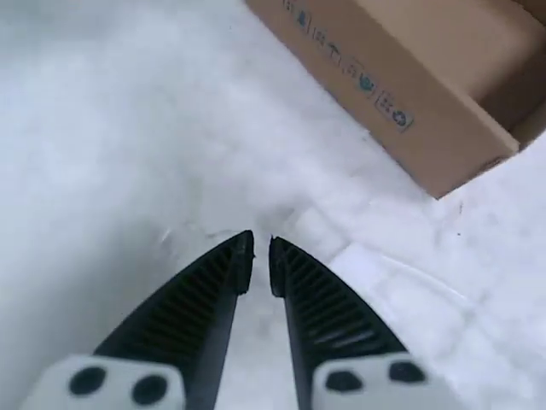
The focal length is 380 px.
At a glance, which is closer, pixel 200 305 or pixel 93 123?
pixel 200 305

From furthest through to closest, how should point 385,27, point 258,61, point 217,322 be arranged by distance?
point 258,61 > point 385,27 > point 217,322

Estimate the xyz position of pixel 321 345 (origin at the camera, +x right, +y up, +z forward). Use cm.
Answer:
(0.9, -3.3, 9.0)

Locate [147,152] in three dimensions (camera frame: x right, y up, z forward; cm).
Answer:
(-6.4, 2.5, 18.2)

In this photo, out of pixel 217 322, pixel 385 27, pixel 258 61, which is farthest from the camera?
pixel 258 61

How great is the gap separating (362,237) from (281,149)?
0.059m

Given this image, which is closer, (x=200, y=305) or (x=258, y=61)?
(x=200, y=305)

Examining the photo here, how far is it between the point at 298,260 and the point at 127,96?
125mm

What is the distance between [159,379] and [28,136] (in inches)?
6.08

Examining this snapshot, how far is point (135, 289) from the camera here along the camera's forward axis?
0.539 ft

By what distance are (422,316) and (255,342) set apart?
0.077 meters

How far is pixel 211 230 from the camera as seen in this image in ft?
0.579

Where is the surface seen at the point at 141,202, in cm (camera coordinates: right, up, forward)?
(-6.4, 0.1, 17.4)

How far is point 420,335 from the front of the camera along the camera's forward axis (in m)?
0.172

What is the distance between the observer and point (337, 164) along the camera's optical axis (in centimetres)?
19.7

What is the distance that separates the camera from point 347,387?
0.252 ft

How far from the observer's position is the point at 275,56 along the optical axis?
0.212 m

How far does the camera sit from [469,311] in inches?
7.07

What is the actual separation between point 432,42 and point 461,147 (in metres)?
0.101

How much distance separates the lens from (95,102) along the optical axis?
0.186 meters

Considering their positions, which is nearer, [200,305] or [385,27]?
[200,305]

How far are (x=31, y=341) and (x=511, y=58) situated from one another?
28.6 centimetres

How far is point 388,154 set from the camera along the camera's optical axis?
0.201 metres
